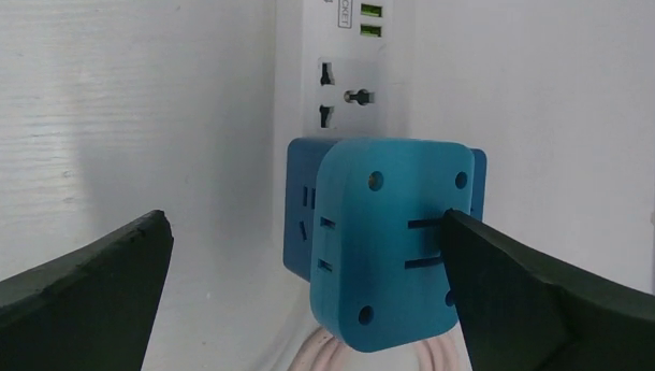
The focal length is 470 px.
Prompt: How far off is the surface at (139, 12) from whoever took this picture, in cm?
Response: Roughly 20.6 cm.

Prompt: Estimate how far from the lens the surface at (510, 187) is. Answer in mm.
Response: Estimated at 295 mm.

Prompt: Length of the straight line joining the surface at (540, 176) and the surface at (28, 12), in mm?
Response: They're about 297 mm apart.

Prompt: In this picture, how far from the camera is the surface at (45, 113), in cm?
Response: About 20.0 cm.

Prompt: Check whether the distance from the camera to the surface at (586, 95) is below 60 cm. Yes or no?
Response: yes

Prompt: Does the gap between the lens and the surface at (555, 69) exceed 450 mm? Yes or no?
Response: no

